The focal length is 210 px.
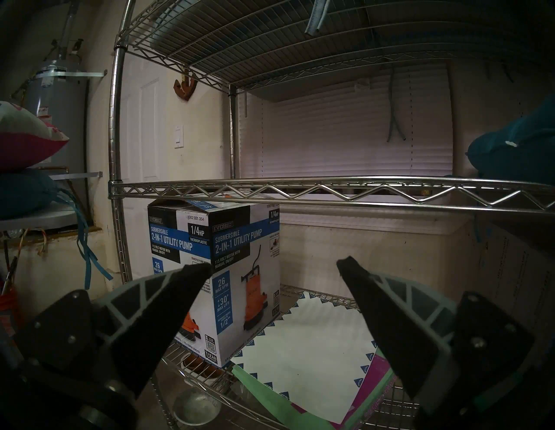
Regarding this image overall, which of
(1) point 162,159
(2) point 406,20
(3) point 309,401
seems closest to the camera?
(3) point 309,401

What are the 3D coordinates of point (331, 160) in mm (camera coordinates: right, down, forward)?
(215, -184, 778)

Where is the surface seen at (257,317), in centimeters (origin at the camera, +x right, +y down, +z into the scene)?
(-4.0, 26.2, 49.1)

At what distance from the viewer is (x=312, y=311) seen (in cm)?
52.5

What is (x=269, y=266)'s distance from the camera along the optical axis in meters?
0.529

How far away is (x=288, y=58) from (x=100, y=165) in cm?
179.8

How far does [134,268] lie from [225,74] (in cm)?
155.5

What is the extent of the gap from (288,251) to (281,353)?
1.519 feet

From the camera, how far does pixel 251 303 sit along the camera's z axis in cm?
46.7

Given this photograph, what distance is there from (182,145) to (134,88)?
2.448ft

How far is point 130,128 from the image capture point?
134.3cm

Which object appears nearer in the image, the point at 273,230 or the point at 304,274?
the point at 273,230

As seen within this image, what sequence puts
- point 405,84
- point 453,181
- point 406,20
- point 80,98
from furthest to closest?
point 80,98 → point 405,84 → point 406,20 → point 453,181

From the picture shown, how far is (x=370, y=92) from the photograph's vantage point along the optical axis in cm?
66.8

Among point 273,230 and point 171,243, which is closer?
point 171,243

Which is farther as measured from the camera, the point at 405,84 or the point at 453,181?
the point at 405,84

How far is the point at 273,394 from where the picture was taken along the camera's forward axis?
308mm

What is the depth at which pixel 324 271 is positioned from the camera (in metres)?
0.774

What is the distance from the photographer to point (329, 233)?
75.0 cm

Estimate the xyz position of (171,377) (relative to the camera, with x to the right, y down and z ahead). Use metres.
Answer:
(-0.525, 0.856, 0.918)

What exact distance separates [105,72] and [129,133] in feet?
2.406

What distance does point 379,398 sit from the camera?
291 millimetres

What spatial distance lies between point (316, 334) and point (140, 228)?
1.407 metres
